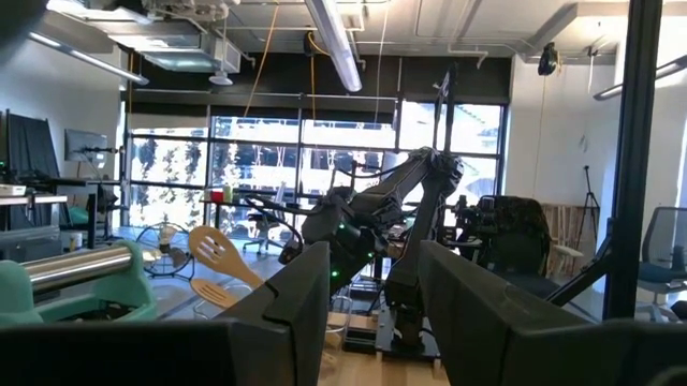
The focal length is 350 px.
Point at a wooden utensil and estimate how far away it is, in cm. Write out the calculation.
Position in the image: (213, 250)
Edges: (214, 270), (235, 248)
Span in pixels = sqrt((235 - 214)**2 + (270 - 248)**2) = 30 px
True span ~ 4.7 cm
Depth = focal length * true span / span in pixels = 350 * 4.7 / 30 = 54.8 cm
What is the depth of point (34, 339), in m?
0.035
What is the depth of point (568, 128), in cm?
405.9
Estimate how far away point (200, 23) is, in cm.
405.1
